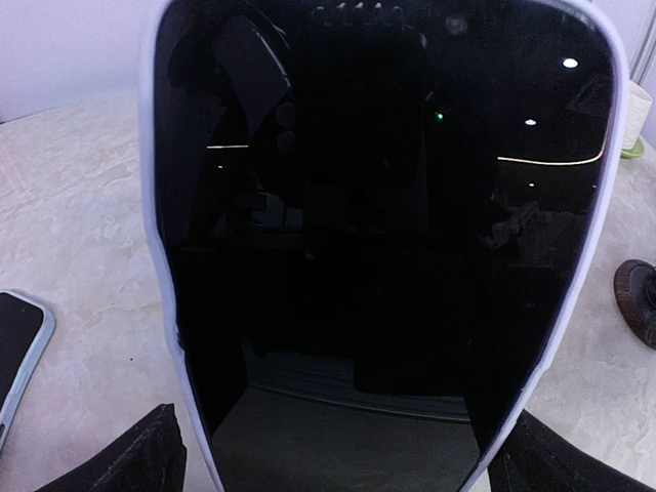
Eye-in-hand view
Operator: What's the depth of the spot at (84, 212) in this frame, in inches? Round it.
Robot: Somewhere near 11 inches.
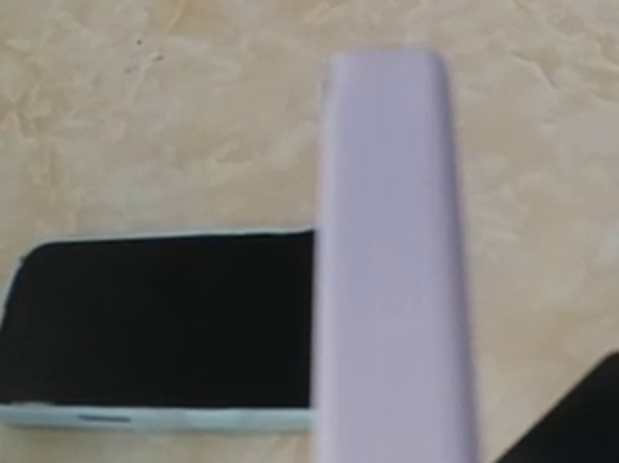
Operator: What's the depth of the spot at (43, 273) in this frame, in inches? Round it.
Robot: Somewhere near 14 inches.
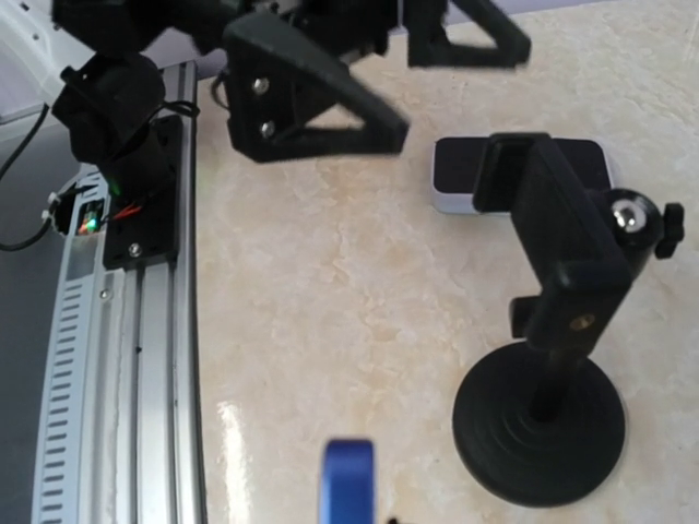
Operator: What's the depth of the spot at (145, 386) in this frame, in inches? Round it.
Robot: Somewhere near 16 inches.
